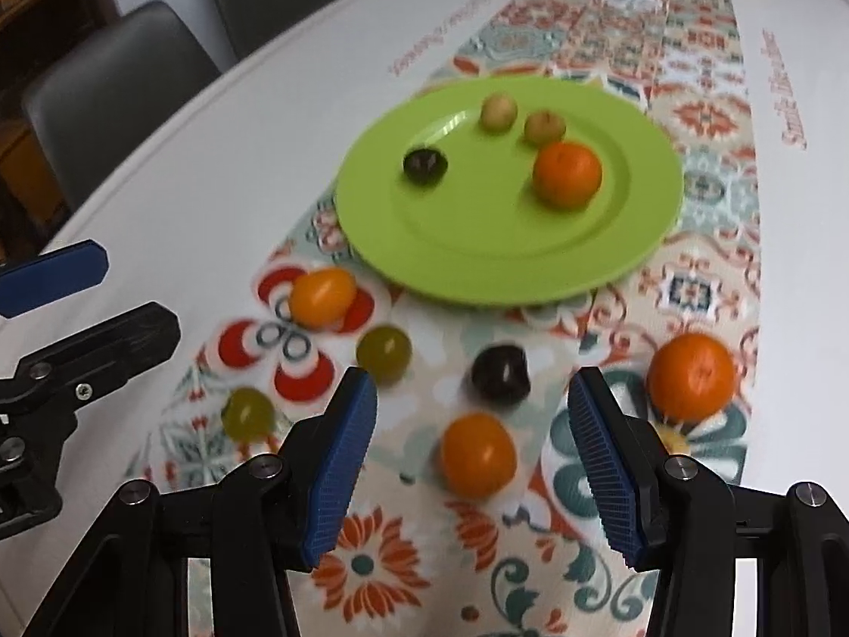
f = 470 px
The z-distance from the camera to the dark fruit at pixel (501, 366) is 19.4 cm.
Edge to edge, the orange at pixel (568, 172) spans 3.9 cm.
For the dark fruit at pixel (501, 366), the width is 2.4 cm.
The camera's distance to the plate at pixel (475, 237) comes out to 26.6 cm.
